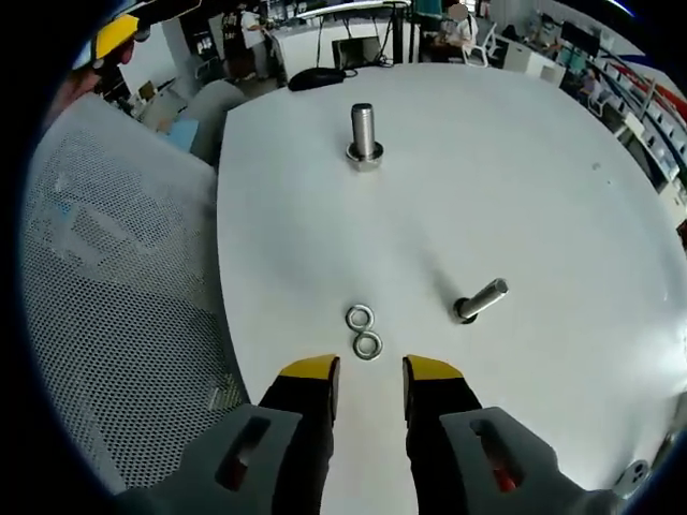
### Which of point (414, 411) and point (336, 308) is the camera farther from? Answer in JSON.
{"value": "point (336, 308)"}

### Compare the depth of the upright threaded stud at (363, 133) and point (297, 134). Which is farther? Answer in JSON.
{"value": "point (297, 134)"}

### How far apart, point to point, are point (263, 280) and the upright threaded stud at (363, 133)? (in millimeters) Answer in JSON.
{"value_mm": 150}

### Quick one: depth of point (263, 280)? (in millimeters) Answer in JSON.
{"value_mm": 170}

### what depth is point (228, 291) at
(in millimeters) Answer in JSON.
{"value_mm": 168}

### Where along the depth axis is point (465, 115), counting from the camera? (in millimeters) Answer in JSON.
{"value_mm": 262}

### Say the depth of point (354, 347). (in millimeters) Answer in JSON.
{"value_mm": 143}

